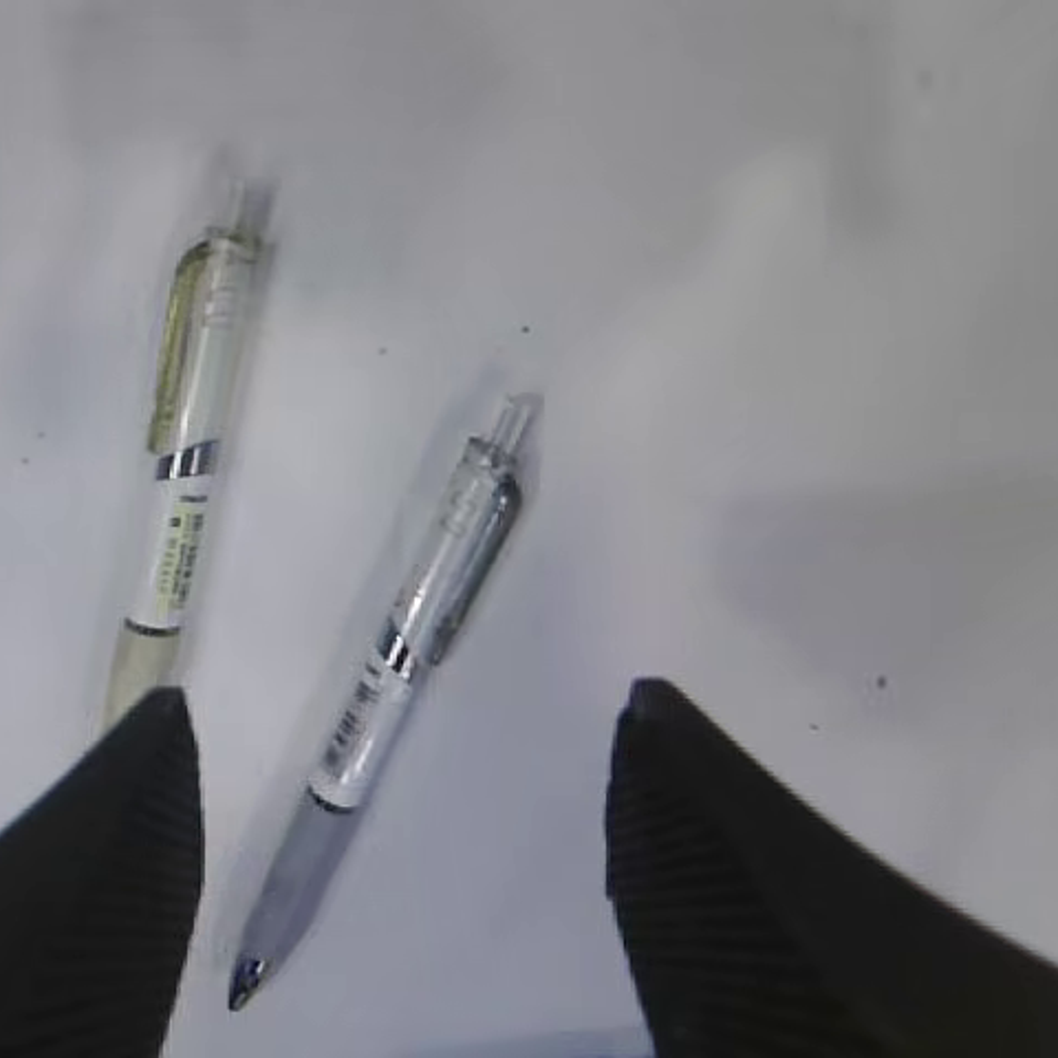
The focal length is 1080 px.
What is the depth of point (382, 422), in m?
0.23
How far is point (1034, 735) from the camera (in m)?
0.23
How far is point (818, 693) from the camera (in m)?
0.23
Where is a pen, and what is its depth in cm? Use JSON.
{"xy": [479, 508], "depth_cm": 21.9}
